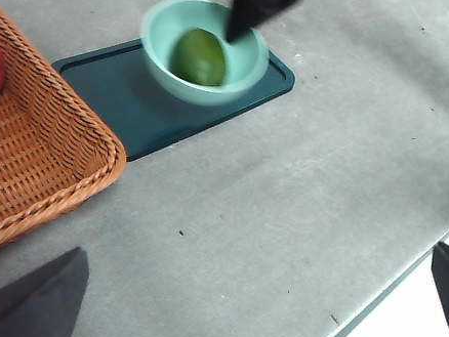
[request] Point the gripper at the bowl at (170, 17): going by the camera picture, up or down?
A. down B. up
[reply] B
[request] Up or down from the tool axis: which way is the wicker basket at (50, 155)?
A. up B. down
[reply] B
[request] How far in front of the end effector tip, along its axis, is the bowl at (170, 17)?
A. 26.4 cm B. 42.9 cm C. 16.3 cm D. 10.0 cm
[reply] B
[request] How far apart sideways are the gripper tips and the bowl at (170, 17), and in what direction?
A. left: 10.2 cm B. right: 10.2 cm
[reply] A
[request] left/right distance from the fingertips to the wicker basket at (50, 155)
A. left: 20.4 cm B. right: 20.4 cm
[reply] A
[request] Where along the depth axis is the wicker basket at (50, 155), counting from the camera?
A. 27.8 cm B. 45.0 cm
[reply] B
